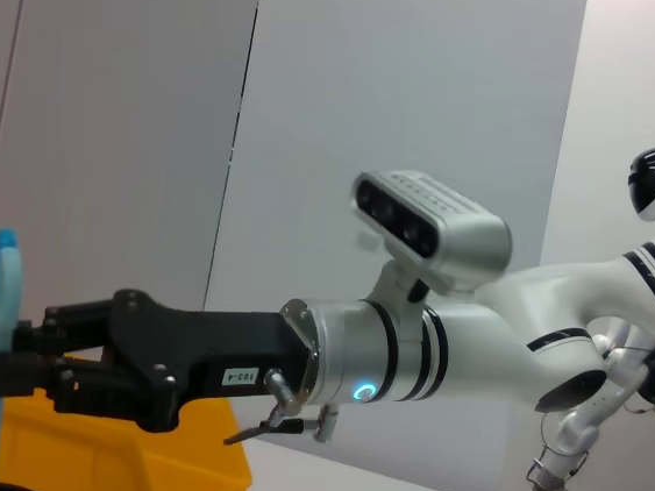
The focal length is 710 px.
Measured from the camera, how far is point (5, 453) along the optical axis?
45.8 cm

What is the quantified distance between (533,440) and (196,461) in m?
2.095

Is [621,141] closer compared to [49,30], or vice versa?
[49,30]

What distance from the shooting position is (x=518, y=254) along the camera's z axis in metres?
0.833

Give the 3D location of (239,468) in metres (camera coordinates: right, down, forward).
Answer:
(-0.068, 0.172, 0.549)

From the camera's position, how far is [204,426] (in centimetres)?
55.7

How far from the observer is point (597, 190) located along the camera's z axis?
2447mm

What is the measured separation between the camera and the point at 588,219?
245.2 centimetres

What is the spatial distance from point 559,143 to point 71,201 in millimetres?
543

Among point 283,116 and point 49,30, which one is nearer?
point 49,30

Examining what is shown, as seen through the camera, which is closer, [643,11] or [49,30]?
[49,30]

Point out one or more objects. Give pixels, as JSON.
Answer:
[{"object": "scissors", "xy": [6, 304]}]

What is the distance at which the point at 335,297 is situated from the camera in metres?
0.882

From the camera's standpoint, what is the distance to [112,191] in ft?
2.233

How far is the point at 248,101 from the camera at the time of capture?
921 millimetres

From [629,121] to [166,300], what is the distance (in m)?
2.066

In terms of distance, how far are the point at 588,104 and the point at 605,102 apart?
0.182 feet

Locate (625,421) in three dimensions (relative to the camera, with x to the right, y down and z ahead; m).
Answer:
(1.031, 0.611, 2.501)
